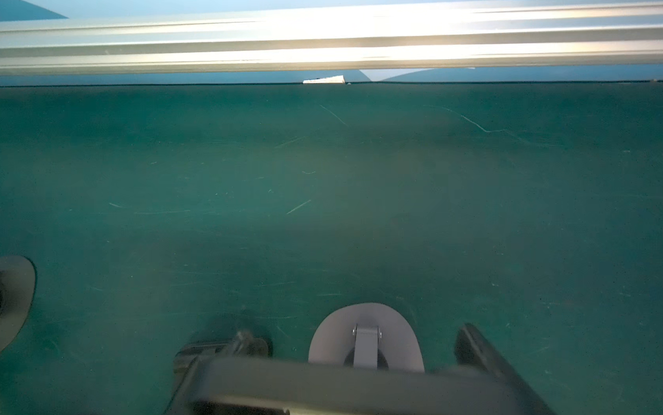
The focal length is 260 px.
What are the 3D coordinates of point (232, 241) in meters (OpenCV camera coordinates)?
(-0.085, 0.027, 0.243)

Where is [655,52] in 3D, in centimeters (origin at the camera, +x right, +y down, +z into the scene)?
(23.0, -10.2, 16.4)

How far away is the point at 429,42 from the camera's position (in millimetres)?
185

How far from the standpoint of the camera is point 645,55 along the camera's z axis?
16.7 cm

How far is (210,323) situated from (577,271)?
288mm

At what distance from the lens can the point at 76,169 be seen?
296mm

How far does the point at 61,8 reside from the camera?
254 mm

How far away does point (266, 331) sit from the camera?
216 mm

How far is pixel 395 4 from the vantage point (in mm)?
207

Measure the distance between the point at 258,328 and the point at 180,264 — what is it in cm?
8.9

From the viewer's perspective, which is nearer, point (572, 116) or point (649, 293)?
point (649, 293)

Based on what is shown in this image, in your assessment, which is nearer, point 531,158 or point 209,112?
point 531,158

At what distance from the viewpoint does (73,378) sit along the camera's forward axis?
227mm

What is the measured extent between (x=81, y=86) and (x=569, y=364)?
0.549m

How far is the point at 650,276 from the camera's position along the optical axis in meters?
0.183

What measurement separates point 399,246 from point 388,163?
2.88 inches

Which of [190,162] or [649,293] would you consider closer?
[649,293]

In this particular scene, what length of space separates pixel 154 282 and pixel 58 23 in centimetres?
21.7

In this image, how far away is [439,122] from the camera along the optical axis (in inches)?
9.81

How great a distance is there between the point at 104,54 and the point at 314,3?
7.27 inches

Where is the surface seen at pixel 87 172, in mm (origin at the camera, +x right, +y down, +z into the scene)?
(-251, -35, 293)
